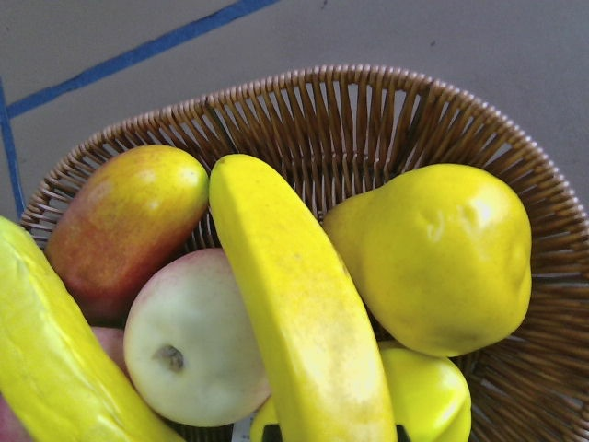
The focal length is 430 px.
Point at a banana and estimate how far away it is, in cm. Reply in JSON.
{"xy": [314, 331], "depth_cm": 12.6}
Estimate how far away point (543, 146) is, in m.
0.211
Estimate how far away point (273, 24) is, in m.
0.249
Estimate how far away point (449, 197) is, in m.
0.156
